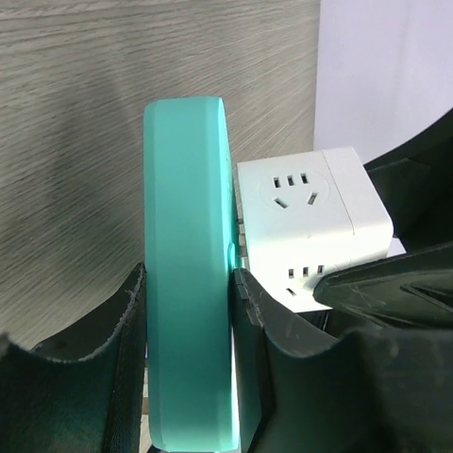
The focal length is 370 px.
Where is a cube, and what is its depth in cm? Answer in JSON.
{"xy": [314, 217], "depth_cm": 15.4}
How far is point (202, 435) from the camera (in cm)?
12.8
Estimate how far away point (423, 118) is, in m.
0.535
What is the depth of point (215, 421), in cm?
12.8
